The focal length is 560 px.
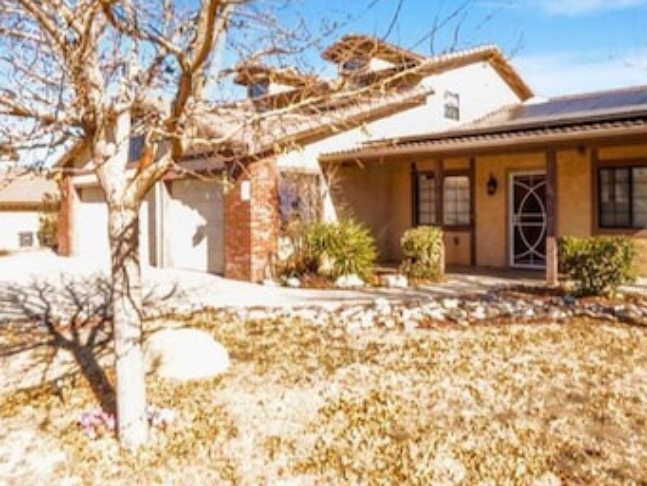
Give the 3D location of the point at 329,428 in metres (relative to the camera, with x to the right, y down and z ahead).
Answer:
(0.05, 1.43, 4.49)

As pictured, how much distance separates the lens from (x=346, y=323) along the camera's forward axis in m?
7.75

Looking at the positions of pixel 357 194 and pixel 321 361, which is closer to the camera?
pixel 321 361

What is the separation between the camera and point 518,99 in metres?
18.7

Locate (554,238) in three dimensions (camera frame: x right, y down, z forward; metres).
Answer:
(4.30, -0.11, 10.19)

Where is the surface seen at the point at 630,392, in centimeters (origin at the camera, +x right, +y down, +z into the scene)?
(275, 131, 500)

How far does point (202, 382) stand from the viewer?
557cm

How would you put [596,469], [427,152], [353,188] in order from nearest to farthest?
[596,469] < [427,152] < [353,188]

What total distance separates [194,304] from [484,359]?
5.02m

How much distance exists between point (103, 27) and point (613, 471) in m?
4.71

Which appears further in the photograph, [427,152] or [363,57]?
[427,152]

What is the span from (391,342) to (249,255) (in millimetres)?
5188

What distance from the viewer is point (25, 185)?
26091mm

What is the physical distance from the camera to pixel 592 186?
10.9m

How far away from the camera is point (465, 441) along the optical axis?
13.7 ft

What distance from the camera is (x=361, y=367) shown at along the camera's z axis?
5.87 m

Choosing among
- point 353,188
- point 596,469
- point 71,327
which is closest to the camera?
point 596,469

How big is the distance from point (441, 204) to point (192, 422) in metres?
9.66

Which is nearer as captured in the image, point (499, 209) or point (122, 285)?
point (122, 285)

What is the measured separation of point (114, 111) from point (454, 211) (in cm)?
1034

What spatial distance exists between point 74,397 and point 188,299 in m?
4.51

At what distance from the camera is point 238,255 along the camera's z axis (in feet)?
37.9

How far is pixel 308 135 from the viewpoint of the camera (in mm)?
11691
